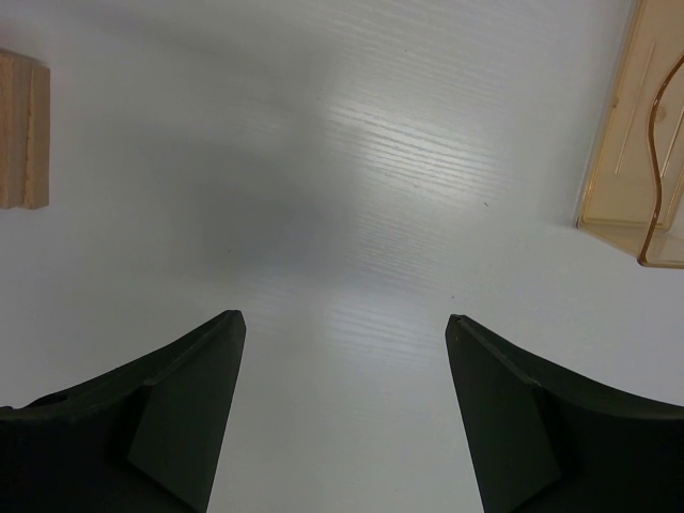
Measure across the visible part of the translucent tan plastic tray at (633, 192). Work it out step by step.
Physical span ≈ 13.5 cm
Edge pixels: (630, 28), (630, 253)
Span in pixels = 253 - 28 = 225 px
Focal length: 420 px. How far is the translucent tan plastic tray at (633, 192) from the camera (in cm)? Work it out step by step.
Depth = focal length · physical span / span in pixels = 420 · 13.5 / 225 = 25.2 cm
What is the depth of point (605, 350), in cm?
31.1
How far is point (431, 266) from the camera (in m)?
0.276
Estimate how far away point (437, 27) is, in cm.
23.0
